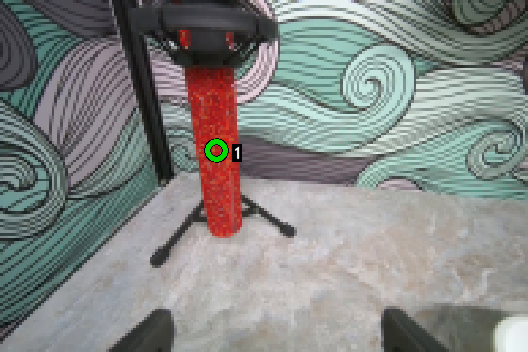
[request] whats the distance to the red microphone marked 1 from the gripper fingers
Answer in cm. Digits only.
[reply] 16.3
